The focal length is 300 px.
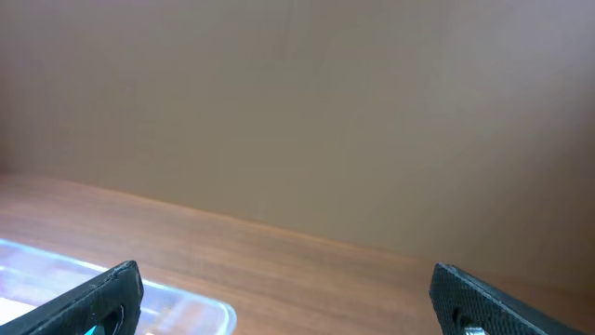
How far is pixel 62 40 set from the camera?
69.1cm

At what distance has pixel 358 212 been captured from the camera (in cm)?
63.1

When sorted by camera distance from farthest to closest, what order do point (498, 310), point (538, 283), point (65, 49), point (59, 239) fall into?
point (65, 49), point (538, 283), point (59, 239), point (498, 310)

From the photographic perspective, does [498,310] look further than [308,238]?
No

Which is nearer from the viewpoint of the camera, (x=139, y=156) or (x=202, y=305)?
(x=202, y=305)

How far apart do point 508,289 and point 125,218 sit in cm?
77.2

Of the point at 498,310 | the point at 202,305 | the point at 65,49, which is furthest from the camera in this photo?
the point at 65,49

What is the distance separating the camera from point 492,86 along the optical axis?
19.89 inches

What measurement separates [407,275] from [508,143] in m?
0.30

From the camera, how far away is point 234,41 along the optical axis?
1.947ft

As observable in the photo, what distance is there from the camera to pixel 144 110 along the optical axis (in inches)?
27.13

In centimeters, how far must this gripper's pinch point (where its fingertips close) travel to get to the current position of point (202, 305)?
23.9

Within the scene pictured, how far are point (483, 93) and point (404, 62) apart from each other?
14.3 cm

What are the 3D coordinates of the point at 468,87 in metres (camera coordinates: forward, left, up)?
(0.516, -0.298, 0.135)

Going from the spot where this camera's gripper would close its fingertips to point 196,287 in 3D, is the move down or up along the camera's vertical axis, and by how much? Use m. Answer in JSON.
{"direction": "down", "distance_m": 0.150}

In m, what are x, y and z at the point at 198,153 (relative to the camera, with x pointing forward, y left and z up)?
(0.686, 0.219, 0.030)

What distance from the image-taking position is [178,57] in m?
0.63

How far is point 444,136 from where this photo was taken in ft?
1.81

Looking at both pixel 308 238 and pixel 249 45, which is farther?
pixel 308 238

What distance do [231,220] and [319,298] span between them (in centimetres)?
30.1

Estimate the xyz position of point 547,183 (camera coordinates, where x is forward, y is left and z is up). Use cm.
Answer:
(53.4, -45.1, -3.1)

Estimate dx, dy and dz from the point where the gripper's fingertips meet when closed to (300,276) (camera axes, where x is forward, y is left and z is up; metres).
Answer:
(0.423, -0.010, -0.155)

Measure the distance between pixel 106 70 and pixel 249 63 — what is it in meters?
0.35

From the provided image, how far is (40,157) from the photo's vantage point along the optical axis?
806 mm

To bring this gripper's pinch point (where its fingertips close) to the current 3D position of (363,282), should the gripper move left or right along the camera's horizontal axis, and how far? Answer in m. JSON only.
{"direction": "right", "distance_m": 0.119}

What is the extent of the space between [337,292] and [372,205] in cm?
20.3

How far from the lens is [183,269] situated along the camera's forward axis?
0.50 meters
